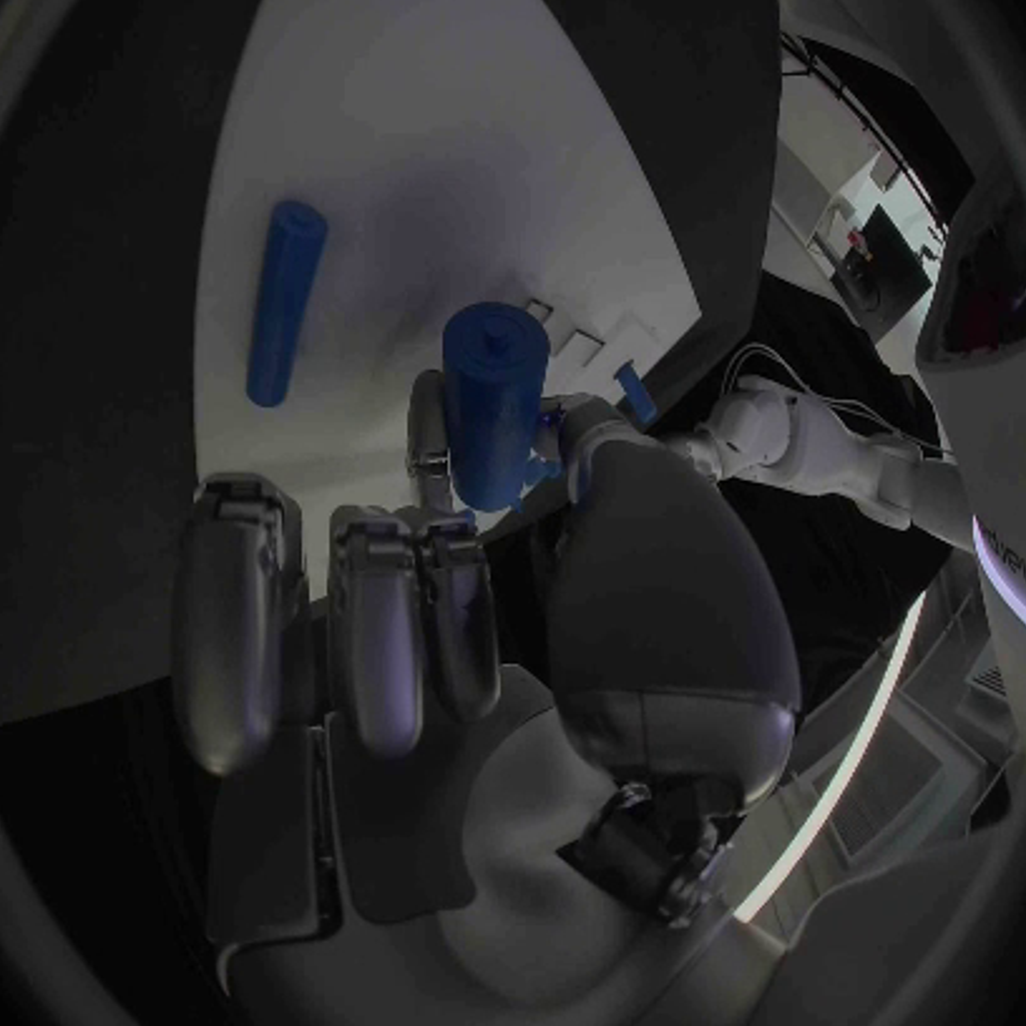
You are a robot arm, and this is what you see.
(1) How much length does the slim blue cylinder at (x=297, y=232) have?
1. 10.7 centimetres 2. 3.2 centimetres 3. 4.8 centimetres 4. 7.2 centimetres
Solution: 3
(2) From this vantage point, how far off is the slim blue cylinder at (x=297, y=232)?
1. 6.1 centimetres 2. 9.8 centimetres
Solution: 1
